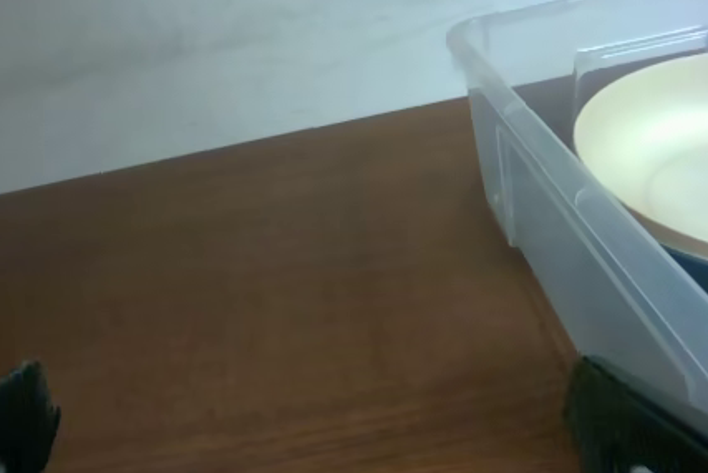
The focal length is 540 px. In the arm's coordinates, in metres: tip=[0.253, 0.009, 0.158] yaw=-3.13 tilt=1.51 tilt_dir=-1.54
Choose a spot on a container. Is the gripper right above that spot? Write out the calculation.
Container: at (539, 55)
Going straight down, the gripper lands: below the image
Gap right in the image ≈ 0.153 m
Gap up in the image ≈ 0.325 m
Image right, in the arm's axes = (cos(yaw), sin(yaw)) = (cos(-3.13), sin(-3.13)) = (-1.000, -0.012)
Image up, in the arm's axes = (-sin(yaw), cos(yaw)) = (0.012, -1.000)
Move = gap right × image right + gap up × image up = 0.153 × (-1.000, -0.012) + 0.325 × (0.012, -1.000) = (-0.149, -0.327) m
Goal = tip + move = (0.253, 0.009) + (-0.149, -0.327) = (0.104, -0.318) m
Length of the move = √((-0.149)² + (-0.327)²) = 0.359 m
Lined up (within 0.02 m)? 0.359 ≥ 0.02, so no
